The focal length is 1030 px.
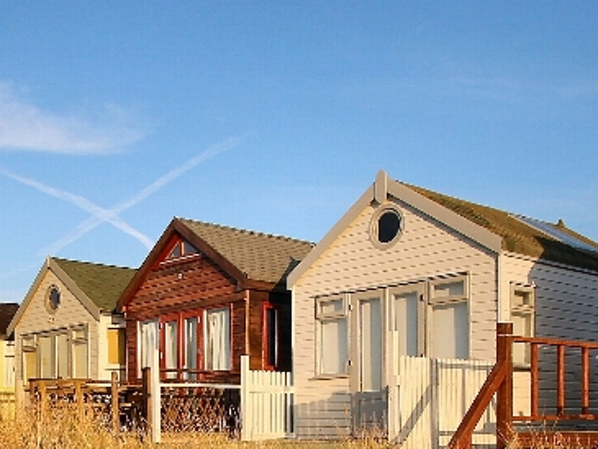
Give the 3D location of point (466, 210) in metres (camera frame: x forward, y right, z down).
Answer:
(16.89, 2.76, -0.22)

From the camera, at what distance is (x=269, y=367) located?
830 inches

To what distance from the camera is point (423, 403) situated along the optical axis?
42.8 ft

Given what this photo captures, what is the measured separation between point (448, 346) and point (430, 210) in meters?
2.20

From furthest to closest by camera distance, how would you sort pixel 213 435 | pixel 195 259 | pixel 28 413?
pixel 195 259, pixel 28 413, pixel 213 435

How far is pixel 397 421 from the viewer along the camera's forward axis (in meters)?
12.5

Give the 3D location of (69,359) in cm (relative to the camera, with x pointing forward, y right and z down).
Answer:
(2738, -598, 358)

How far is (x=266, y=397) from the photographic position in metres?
17.8

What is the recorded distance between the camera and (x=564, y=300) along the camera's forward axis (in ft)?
53.6

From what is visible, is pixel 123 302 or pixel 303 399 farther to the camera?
pixel 123 302

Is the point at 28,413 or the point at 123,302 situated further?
the point at 123,302

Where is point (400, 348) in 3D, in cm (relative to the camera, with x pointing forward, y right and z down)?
(1702, 170, 207)

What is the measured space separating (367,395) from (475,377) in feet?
9.18

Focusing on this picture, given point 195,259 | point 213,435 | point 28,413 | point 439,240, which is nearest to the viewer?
point 213,435

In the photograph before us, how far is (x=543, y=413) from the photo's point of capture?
13419 millimetres

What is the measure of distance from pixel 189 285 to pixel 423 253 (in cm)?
762

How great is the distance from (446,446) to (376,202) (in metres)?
6.17

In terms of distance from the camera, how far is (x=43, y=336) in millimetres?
28610

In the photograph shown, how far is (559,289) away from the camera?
1632 cm

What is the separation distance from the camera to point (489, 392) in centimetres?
1142

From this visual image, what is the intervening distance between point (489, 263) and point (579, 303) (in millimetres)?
2155

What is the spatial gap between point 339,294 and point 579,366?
14.9 ft
